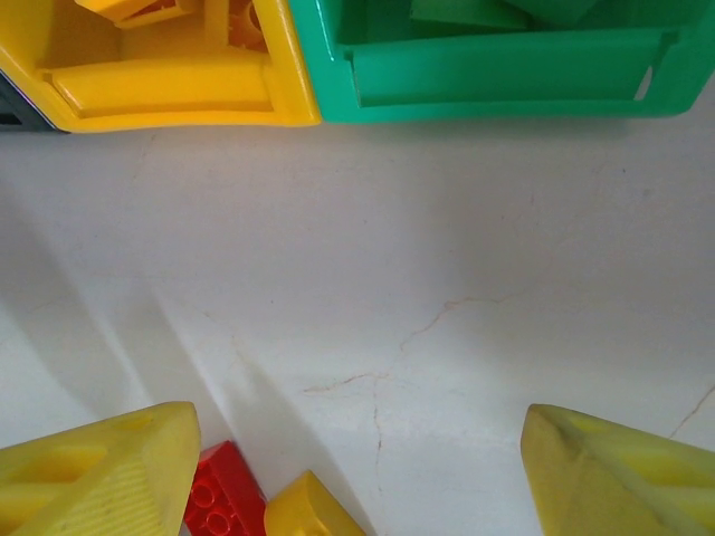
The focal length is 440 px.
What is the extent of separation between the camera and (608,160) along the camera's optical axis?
169mm

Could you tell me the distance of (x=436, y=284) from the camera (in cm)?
19.2

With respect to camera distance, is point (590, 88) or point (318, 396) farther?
point (318, 396)

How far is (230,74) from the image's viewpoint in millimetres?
155

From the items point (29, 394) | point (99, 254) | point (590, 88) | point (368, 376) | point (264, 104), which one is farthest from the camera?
point (29, 394)

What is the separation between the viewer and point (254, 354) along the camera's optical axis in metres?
0.219

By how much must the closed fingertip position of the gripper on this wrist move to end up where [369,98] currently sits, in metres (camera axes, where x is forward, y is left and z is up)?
(0.057, -0.003, 0.092)

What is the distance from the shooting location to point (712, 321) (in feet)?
0.550

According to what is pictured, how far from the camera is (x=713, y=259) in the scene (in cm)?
16.5

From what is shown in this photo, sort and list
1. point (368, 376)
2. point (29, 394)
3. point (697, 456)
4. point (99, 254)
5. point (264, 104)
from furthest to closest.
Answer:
point (29, 394) → point (99, 254) → point (368, 376) → point (264, 104) → point (697, 456)

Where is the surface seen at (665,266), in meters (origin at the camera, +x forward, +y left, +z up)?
(0.169, -0.121, 0.001)

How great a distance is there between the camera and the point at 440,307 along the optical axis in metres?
0.193

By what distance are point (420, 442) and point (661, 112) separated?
6.34 inches

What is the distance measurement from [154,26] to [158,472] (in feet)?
0.656

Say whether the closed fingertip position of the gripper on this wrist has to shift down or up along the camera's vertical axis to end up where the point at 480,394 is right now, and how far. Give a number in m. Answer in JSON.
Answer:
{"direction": "down", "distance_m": 0.022}

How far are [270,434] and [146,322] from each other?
89 millimetres

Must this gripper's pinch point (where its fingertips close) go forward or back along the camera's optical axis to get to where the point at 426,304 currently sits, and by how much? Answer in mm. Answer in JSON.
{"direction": "forward", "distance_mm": 100}

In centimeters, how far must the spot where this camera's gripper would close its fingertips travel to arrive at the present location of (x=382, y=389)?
11.4

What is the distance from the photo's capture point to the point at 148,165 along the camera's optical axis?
0.720 feet

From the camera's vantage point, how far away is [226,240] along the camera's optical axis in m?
0.214

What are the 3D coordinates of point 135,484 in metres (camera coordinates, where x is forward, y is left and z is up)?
(0.069, 0.035, -0.035)

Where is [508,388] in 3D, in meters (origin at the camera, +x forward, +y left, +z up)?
(0.190, -0.067, -0.052)

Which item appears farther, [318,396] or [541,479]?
[318,396]

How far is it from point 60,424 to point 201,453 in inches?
3.97

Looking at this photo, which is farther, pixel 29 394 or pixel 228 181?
pixel 29 394

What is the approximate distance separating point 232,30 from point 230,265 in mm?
103

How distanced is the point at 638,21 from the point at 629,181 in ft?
0.183
